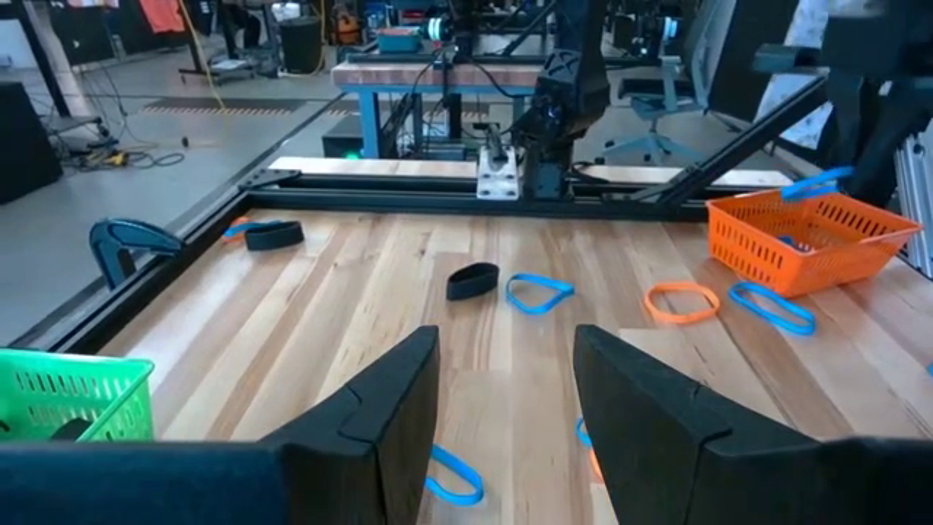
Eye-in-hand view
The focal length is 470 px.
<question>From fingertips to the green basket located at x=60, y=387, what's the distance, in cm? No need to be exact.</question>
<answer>31 cm.</answer>
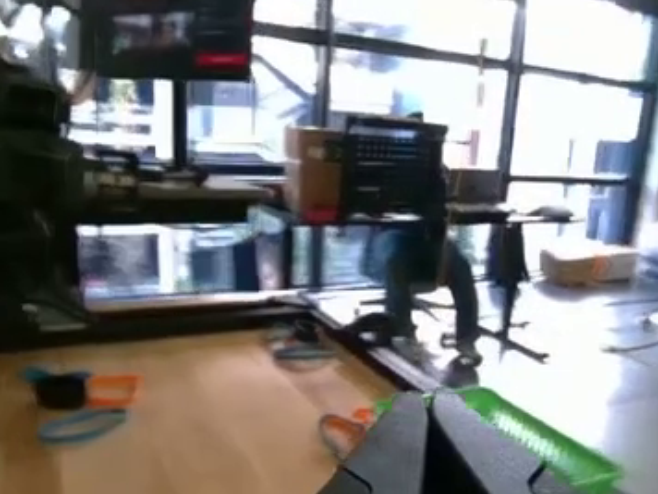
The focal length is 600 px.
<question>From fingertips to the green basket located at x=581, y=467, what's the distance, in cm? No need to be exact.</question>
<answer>34 cm.</answer>
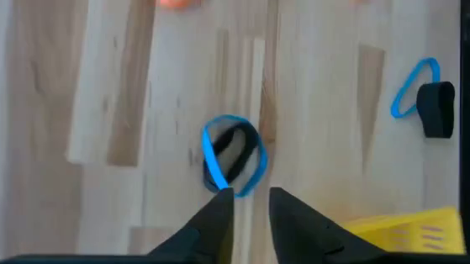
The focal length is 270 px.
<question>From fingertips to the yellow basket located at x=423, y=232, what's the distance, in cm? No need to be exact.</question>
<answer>19 cm.</answer>
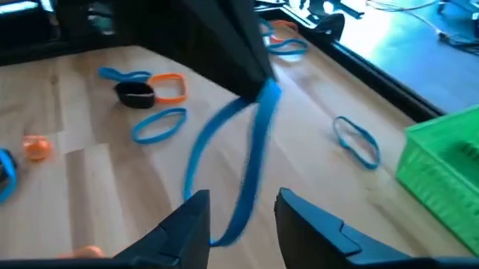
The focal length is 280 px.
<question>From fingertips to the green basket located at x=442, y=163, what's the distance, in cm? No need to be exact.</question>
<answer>21 cm.</answer>
